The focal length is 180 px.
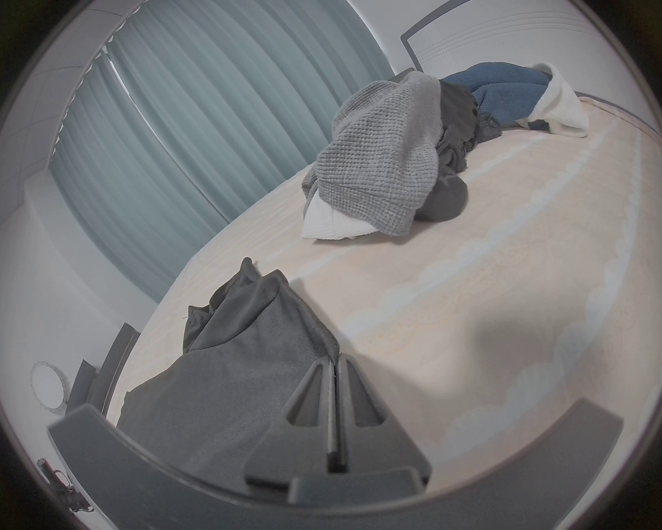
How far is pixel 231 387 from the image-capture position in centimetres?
10.4

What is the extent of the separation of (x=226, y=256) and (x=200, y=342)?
30.7 centimetres

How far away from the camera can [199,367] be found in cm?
13.1

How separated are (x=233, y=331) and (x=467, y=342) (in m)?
0.178

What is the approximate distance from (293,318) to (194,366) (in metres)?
0.121

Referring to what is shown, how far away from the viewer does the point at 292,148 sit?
1121mm

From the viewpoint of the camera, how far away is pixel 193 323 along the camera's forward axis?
7.35 inches

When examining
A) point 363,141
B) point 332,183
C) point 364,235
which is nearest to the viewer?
point 363,141

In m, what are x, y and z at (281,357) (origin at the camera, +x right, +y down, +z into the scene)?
(-0.032, 0.060, 0.106)

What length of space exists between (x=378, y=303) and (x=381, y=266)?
3.1 centimetres

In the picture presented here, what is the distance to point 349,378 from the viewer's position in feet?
0.222

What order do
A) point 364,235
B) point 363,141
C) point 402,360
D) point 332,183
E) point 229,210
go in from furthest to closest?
point 229,210
point 364,235
point 332,183
point 363,141
point 402,360

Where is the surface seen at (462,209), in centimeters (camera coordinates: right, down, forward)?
(10.7, -4.5, 12.1)

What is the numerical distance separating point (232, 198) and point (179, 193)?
492mm

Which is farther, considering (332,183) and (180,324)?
(180,324)

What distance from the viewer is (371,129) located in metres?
0.103

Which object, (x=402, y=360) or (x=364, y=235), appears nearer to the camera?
(x=402, y=360)

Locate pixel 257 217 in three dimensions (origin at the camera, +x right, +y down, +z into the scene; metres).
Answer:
(-0.238, -0.155, 0.545)

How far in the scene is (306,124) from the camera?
1.038 meters

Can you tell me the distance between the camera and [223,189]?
3.972 feet

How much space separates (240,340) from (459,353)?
0.519 ft

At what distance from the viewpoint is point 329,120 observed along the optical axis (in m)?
1.050

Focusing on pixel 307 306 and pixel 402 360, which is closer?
pixel 402 360
